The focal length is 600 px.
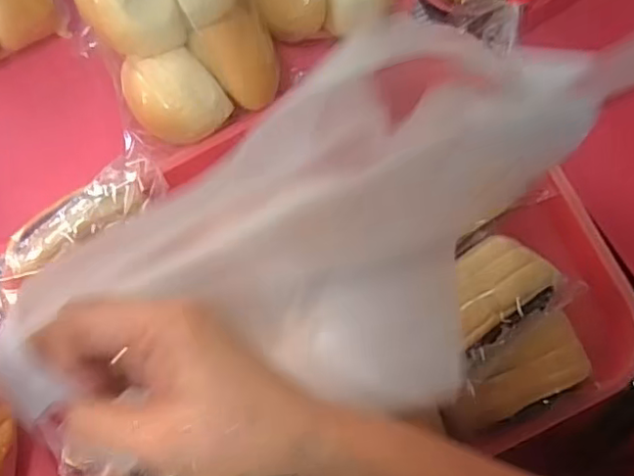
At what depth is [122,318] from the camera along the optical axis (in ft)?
0.71

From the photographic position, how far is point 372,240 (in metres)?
0.36

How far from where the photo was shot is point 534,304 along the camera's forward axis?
0.46 m

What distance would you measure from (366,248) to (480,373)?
0.15 m

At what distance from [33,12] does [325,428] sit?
39.5cm

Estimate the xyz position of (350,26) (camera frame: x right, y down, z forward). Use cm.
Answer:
(1.6, -13.9, 46.0)

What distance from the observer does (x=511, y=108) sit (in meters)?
0.38

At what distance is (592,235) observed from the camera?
0.50 metres

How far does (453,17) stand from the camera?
0.51 metres

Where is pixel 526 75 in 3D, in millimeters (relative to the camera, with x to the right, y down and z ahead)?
(109, -84, 385)

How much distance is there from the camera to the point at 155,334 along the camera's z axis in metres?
0.21

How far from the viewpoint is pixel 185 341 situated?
215 millimetres

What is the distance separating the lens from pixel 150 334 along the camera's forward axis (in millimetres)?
215

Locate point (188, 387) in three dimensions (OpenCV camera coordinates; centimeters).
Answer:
(-4.8, 5.5, 21.1)

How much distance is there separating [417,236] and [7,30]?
13.26 inches

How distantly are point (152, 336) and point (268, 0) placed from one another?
0.967 feet

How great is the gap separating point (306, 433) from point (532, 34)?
50.5 centimetres
